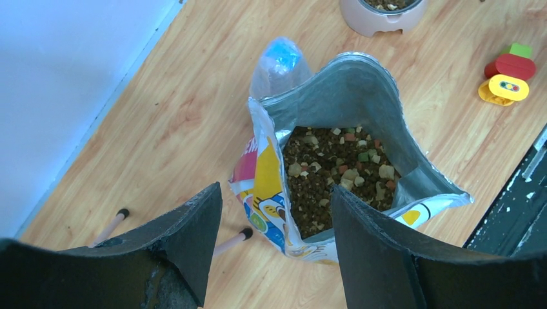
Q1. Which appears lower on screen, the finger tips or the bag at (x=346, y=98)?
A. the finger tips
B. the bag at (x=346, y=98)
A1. A

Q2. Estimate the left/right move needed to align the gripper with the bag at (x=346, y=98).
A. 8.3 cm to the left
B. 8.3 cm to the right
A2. B

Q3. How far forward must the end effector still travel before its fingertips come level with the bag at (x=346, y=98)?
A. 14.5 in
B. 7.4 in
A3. B

